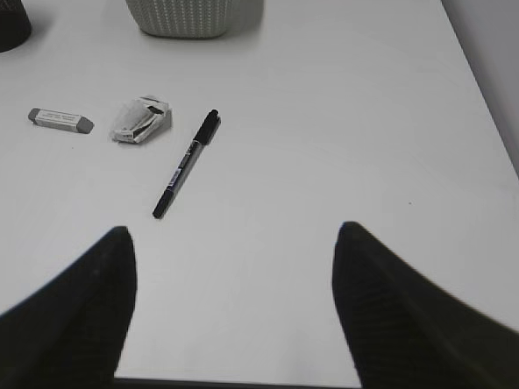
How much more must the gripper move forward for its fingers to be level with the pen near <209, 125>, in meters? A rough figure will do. It's 0.33 meters.
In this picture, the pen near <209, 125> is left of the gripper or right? Should be left.
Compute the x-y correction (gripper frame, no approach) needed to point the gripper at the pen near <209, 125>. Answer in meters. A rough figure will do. The gripper should go 0.02 meters left and 0.07 meters down.
